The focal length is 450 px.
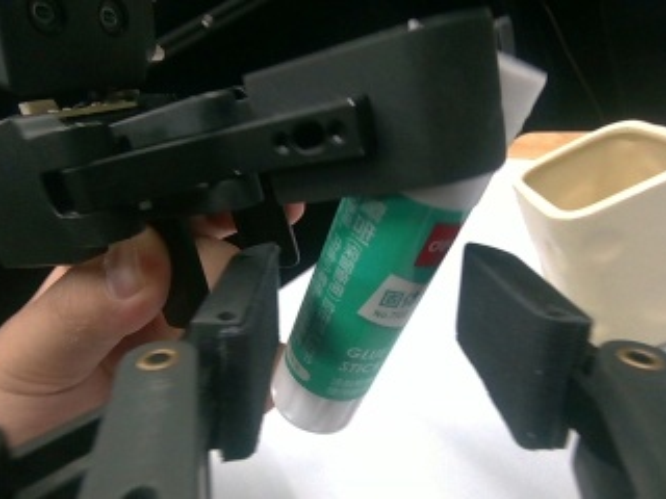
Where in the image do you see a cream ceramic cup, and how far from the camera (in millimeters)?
[629,235], 226 millimeters

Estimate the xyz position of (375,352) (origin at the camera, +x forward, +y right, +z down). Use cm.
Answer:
(11.1, 1.0, 2.5)

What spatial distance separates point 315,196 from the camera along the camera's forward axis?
67 mm

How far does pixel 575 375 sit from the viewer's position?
82 mm

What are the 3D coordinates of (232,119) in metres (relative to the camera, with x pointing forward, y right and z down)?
(0.064, -0.014, -0.019)

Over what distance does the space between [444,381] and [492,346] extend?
234 mm

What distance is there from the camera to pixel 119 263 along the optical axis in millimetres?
78

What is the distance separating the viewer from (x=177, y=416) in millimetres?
65

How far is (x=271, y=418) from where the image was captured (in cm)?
36.3

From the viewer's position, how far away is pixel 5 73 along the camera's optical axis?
0.090m

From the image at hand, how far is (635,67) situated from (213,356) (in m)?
1.576

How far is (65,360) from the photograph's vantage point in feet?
0.300

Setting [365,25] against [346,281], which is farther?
[365,25]

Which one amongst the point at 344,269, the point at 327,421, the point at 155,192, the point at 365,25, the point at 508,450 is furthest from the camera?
the point at 365,25

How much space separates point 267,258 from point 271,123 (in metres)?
0.052

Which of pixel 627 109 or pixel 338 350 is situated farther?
pixel 627 109

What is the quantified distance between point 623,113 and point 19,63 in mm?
1587

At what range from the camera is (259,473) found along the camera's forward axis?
31.9 cm
